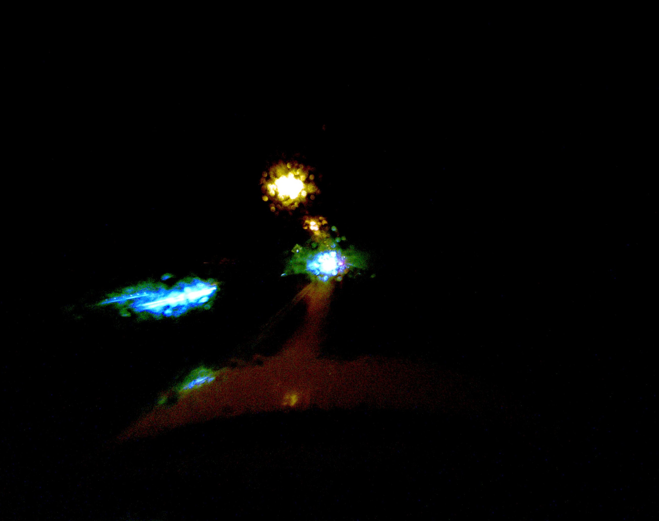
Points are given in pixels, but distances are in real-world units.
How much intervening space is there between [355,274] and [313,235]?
1276cm

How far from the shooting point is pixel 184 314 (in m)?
5.53

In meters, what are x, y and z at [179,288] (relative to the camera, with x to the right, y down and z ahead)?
(-3.47, 0.66, 5.54)

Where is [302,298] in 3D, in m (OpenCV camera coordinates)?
(-1.29, 1.57, 10.07)

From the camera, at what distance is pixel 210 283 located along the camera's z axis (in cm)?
587

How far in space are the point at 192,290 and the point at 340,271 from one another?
105 feet

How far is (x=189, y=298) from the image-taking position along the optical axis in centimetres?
556

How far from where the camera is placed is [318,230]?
90.6 ft

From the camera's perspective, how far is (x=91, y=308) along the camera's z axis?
6.73 m

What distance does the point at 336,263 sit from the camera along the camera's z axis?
37.4m

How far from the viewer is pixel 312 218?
829 inches

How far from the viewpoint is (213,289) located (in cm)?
592

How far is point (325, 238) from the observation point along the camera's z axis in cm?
3854

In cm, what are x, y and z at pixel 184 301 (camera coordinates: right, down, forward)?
(-337, 93, 556)
